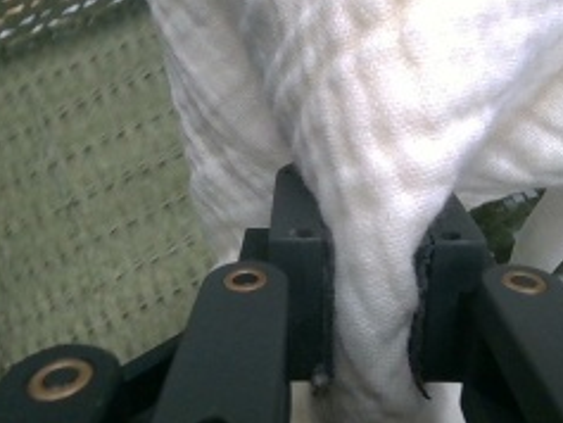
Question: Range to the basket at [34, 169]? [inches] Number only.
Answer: 12.0

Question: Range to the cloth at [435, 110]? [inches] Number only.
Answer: 3.4

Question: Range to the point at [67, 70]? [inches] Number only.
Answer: 12.7

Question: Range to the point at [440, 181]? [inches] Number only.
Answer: 3.4

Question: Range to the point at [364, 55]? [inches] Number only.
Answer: 3.4

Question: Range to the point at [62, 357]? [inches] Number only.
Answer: 2.6

